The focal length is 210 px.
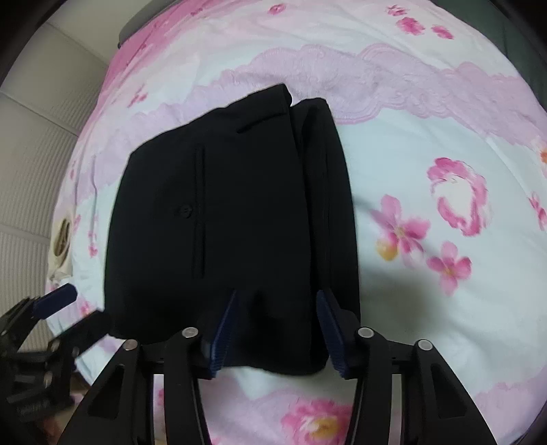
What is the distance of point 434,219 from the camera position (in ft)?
0.422

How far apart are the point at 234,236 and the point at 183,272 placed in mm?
63

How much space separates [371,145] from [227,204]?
135 millimetres

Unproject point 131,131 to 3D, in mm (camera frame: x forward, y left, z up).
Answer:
(297, 277, 200)

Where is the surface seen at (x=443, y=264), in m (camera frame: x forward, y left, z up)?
(0.122, -0.126, -0.021)

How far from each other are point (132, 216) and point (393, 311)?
292 millimetres

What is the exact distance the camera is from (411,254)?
0.136 metres

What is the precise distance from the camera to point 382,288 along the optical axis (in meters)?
0.142

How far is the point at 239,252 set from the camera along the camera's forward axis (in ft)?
0.529

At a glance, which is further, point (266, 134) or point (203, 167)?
point (203, 167)

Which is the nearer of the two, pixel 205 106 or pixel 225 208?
pixel 225 208

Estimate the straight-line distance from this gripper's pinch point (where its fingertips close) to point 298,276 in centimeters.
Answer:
1.8

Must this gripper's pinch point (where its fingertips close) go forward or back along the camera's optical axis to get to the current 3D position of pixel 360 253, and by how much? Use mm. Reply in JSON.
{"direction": "forward", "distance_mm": 25}

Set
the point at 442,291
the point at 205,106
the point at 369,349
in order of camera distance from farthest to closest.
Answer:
the point at 205,106
the point at 442,291
the point at 369,349

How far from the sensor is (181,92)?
0.270 meters

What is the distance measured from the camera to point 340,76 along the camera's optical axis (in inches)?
6.62

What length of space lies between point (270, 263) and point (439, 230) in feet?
0.432

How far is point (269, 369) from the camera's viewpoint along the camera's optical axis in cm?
14.0

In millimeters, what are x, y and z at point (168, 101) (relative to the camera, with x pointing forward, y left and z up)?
(275, 186, 233)

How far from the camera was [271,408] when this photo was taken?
146 millimetres

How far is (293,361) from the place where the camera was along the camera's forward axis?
0.415 feet

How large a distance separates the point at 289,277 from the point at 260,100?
14.9 cm

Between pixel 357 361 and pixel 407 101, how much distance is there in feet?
0.721

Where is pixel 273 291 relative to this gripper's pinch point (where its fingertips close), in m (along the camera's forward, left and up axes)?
(0.012, 0.003, -0.001)

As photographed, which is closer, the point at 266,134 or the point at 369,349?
the point at 369,349

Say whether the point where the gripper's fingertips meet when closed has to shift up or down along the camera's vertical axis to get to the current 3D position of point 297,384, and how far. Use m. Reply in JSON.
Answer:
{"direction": "down", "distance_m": 0.087}

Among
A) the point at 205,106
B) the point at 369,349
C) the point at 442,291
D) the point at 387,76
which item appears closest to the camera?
the point at 369,349
